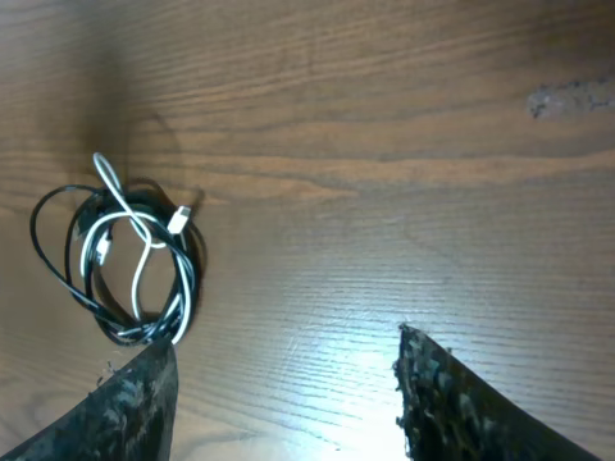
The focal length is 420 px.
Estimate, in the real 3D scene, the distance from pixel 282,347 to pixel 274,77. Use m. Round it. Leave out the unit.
0.20
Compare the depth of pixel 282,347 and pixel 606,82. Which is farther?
pixel 282,347
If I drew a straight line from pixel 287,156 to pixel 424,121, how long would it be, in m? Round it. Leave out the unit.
0.09
